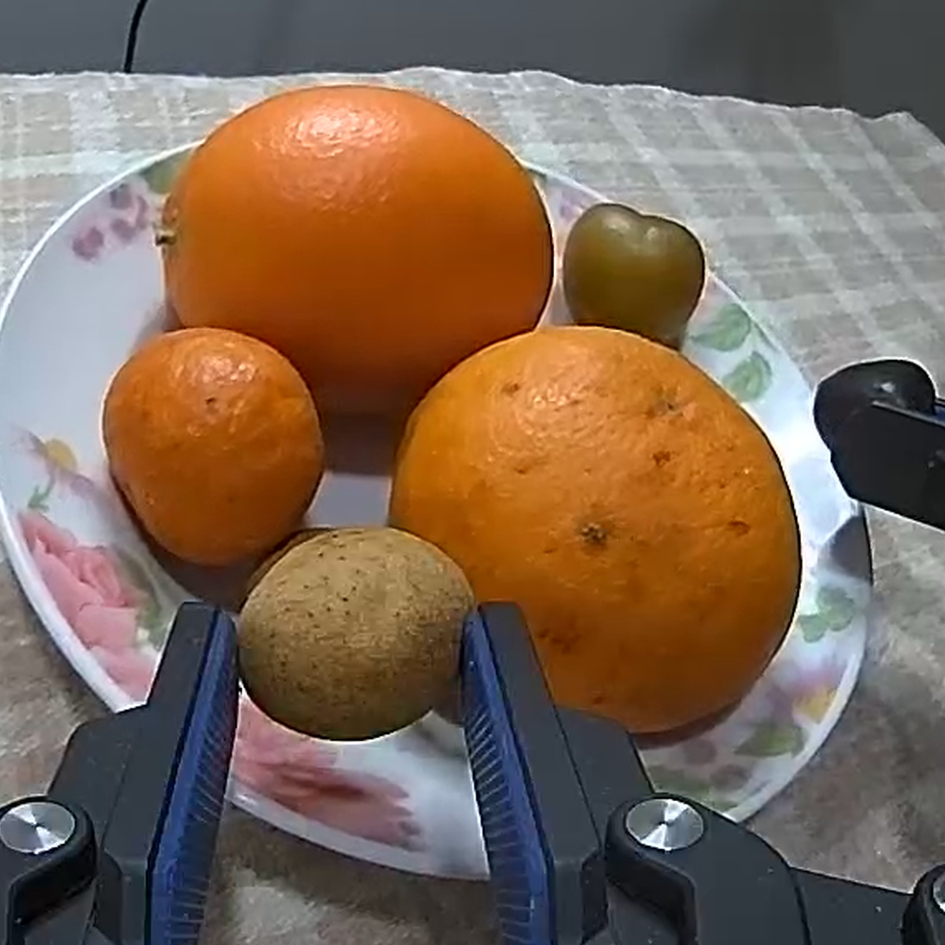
Q: Knock the small mandarin near (214, 443) into the green-brown fruit near (632, 269): which way does the green-brown fruit near (632, 269) go on camera, right or left?
A: right
B: left
A: A: right
Q: After swapping the green-brown fruit near (632, 269) with the small mandarin near (214, 443), is the green-brown fruit near (632, 269) on the right or left side of the small mandarin near (214, 443), as seen by the camera?
A: left
B: right
A: A: left
Q: Rejecting the object shown lower in the frame, which of the brown fruit near (355, 630) or the small mandarin near (214, 443) would be chosen?
A: the small mandarin
B: the brown fruit
A: A: the small mandarin
Q: Suppose the picture is shown in a mirror. Does the plate near (40, 463) then appear on the right?
A: yes
B: no
A: A: yes
